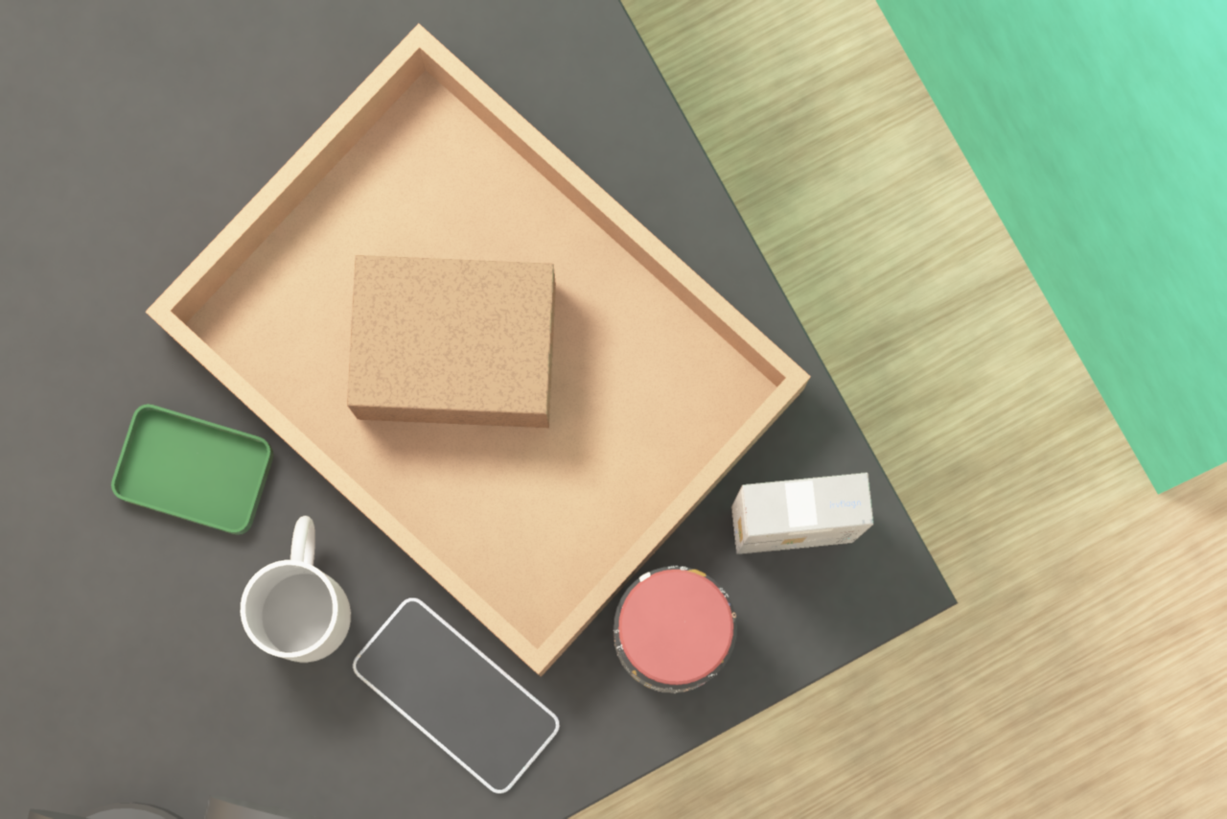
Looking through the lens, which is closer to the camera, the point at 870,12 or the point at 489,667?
the point at 489,667

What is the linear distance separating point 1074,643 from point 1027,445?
0.685 feet

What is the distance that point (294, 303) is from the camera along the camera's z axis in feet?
7.146

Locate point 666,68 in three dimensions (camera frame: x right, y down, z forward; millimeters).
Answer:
(56, -357, 2943)

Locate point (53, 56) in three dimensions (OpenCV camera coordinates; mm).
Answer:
(-440, -277, 2205)

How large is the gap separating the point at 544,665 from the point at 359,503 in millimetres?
183

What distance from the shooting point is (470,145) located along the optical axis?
2194 mm

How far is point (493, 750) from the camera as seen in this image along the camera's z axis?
2131mm

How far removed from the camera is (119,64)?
7.231ft

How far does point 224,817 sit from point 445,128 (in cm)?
70.2

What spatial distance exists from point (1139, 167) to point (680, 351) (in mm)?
455

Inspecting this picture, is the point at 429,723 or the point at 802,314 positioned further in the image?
the point at 802,314

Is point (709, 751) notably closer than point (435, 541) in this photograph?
No

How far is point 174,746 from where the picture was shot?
2.139 meters

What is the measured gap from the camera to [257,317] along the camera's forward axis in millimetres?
2177

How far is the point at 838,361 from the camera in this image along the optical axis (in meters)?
2.905

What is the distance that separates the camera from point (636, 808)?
2848 mm
